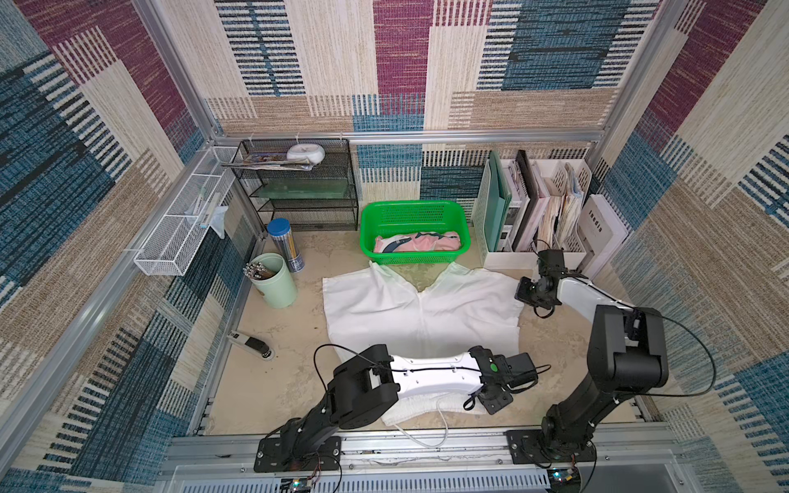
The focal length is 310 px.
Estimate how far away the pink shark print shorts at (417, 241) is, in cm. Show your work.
Real span ≈ 29.5 cm
Edge pixels: (374, 243), (460, 239)
Apparent span = √((460 - 374)² + (243 - 239)²) = 86 px
Distance = focal length × real span / apparent span = 310 × 29.5 / 86 = 106.3 cm
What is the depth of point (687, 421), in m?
0.733
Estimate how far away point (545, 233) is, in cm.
101.8
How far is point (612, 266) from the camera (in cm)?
97.5
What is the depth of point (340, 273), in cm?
109.6
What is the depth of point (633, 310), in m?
0.521
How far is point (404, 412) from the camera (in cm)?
80.0
